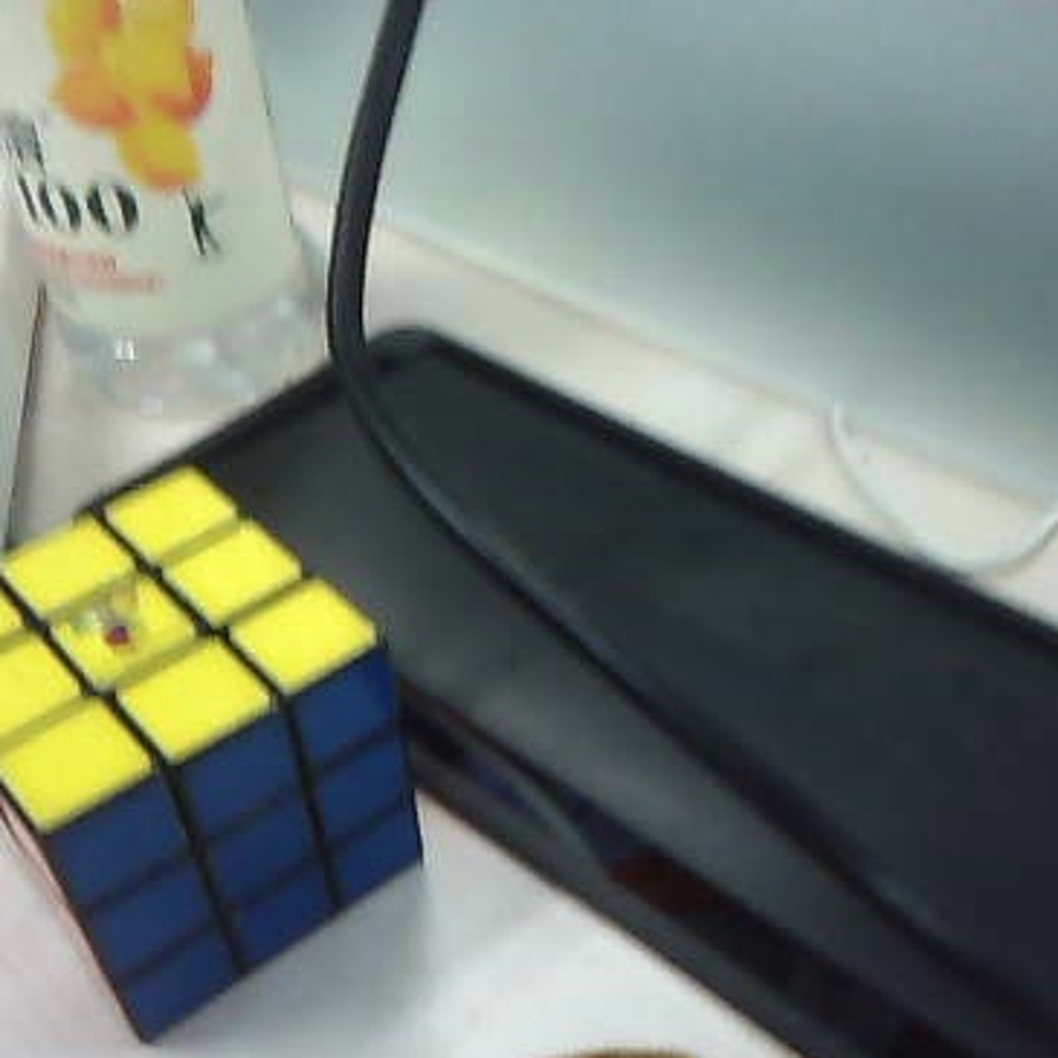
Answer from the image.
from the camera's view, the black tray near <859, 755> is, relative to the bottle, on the right.
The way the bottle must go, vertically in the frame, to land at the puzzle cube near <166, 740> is down.
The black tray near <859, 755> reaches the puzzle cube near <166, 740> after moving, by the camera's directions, 11.0 cm left, 0.5 cm up and 5.7 cm back.
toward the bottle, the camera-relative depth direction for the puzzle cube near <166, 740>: farther
